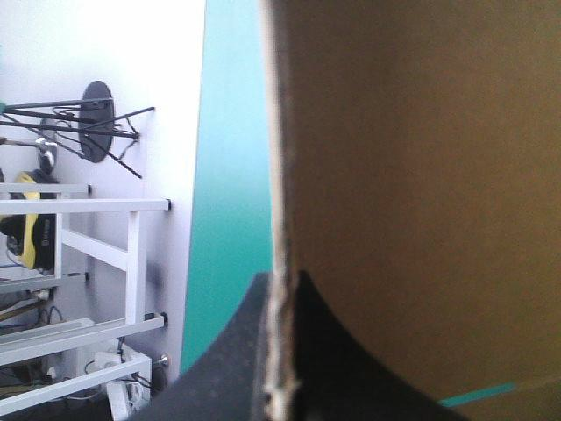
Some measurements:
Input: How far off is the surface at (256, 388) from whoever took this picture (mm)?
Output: approximately 66 millimeters
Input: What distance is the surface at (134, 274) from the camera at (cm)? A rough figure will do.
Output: approximately 268 centimeters
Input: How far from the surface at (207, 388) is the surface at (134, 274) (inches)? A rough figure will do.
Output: approximately 110 inches
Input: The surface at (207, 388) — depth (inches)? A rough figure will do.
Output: approximately 3 inches
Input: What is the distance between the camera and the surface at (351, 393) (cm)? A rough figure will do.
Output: approximately 6 centimeters
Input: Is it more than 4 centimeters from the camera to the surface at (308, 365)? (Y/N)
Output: Y
